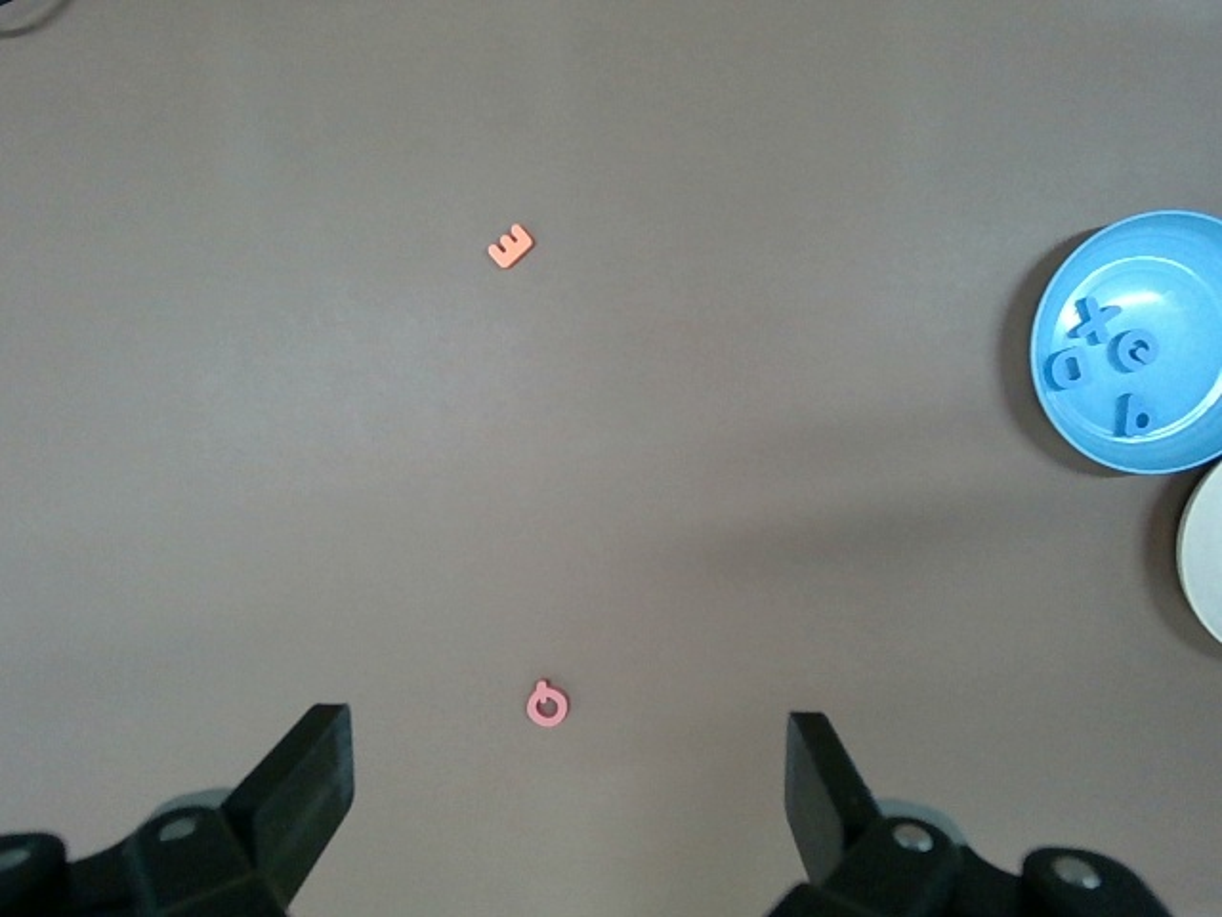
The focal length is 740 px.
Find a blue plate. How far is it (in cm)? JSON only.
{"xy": [1186, 432], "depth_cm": 57.6}
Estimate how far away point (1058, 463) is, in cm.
59.2
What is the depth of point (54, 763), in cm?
62.1
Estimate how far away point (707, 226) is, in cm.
57.5
